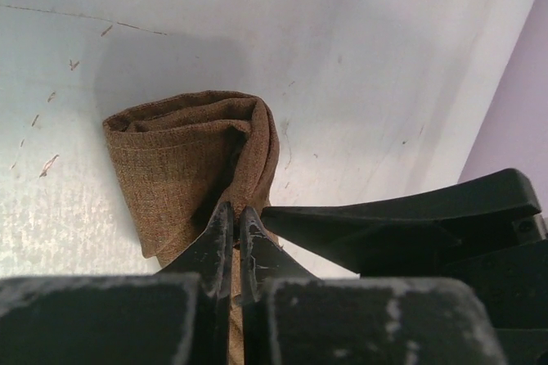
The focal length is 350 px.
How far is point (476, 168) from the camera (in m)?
0.711
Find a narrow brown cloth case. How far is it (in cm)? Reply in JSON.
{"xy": [194, 144], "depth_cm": 15.7}
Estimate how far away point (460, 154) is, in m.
0.638
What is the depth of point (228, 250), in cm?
9.6
